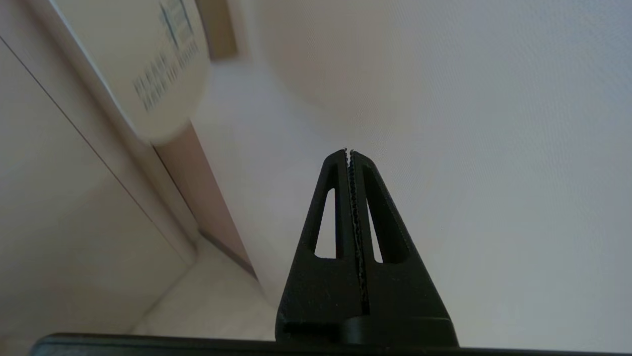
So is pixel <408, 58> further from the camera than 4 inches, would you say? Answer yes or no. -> Yes
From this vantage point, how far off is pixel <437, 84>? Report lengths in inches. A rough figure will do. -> Its depth is about 7 inches.
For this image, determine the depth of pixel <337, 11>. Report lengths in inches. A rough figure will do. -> It's 7 inches away.
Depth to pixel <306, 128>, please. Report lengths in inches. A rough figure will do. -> 10 inches or so.
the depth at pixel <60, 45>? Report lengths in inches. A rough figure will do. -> 21 inches.
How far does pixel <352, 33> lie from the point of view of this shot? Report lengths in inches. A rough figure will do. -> 7 inches or so.
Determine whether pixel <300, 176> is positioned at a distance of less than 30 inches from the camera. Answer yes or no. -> Yes
